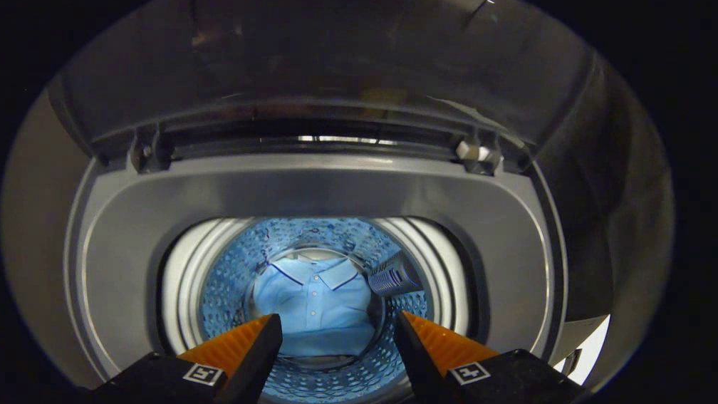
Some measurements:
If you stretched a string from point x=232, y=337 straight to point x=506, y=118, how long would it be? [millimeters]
244 millimeters
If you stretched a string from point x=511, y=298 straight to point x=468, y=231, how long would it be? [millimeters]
80 millimeters
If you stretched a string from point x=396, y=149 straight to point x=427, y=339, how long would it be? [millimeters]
134 millimeters
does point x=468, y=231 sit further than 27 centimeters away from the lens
no
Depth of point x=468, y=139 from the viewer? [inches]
6.1 inches
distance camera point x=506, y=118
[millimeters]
139 millimeters
